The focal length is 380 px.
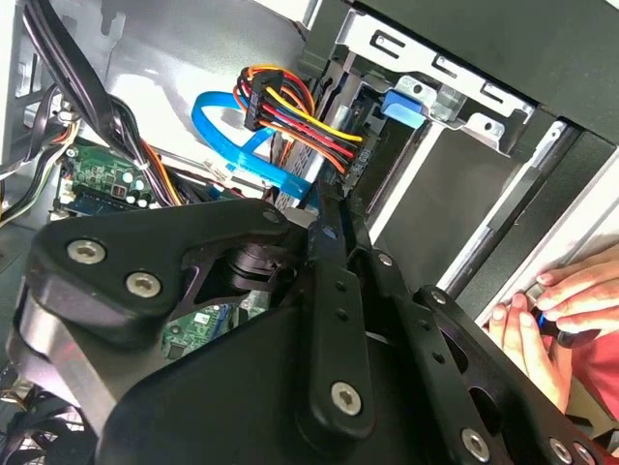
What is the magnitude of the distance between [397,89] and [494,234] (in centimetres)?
8.0

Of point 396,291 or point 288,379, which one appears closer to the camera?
point 288,379

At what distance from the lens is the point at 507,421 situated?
89mm

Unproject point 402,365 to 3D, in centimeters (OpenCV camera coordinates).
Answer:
(2.2, 3.1, 8.8)

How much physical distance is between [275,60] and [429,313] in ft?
0.800

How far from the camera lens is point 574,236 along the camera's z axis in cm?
39.6

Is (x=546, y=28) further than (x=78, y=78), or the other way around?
(x=78, y=78)

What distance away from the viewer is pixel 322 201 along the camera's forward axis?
0.468 ft

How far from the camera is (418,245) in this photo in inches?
9.89

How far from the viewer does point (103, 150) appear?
29.3 cm

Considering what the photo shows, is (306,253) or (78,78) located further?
(78,78)

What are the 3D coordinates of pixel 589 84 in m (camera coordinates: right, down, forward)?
(0.104, -0.053, 0.139)

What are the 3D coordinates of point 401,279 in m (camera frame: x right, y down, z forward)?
(0.030, 0.016, 0.121)

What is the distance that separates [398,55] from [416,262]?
0.145 meters

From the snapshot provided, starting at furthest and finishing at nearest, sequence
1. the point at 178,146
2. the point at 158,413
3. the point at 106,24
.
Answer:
1. the point at 178,146
2. the point at 106,24
3. the point at 158,413

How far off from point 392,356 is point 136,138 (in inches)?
7.99

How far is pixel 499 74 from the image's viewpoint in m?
0.135

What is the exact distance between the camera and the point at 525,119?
0.151 m

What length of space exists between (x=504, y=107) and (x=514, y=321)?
13.61 inches

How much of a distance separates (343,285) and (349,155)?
7.8 centimetres

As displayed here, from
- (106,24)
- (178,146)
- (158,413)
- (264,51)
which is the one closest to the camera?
(158,413)

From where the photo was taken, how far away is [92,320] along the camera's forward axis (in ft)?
0.221

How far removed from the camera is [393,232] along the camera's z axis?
29.6cm
